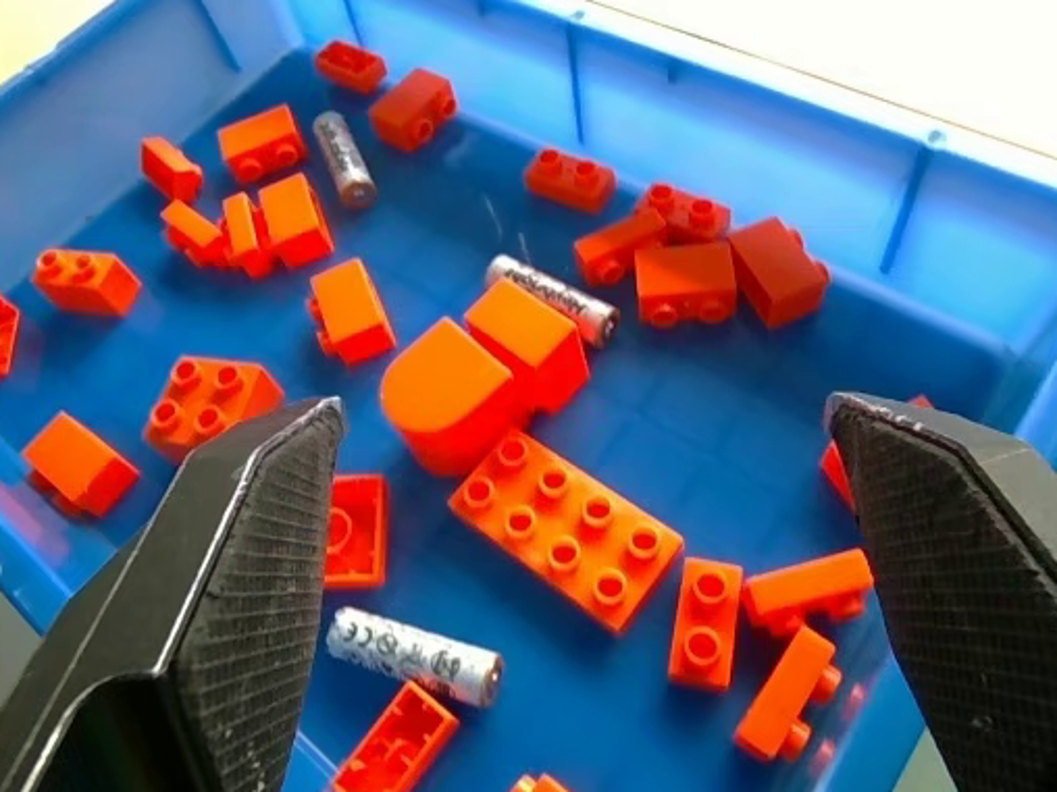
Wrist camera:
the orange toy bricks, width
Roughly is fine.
0.03 m.
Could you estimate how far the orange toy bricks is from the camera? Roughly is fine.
0.22 m.
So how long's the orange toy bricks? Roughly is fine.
0.06 m.
